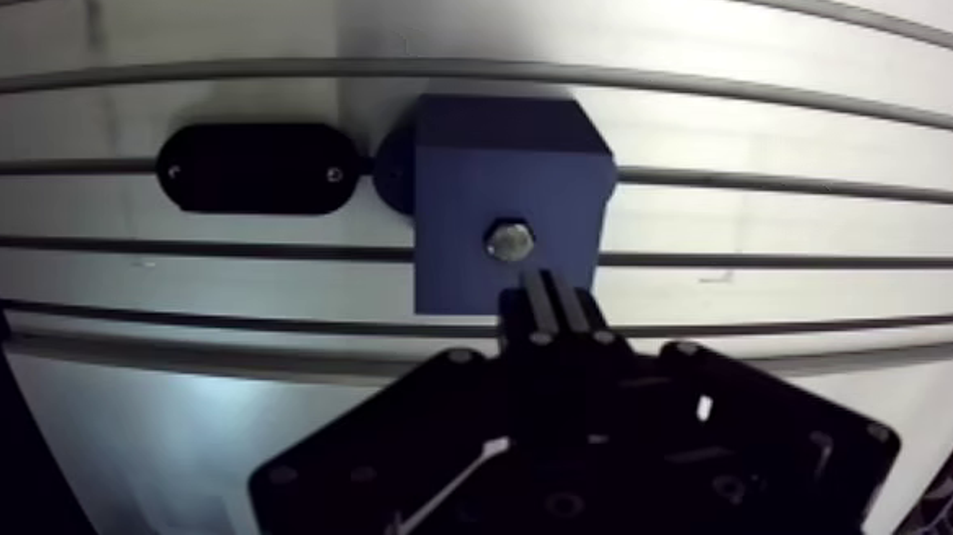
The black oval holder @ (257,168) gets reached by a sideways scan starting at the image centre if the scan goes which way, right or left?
left
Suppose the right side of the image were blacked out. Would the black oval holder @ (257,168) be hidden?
no
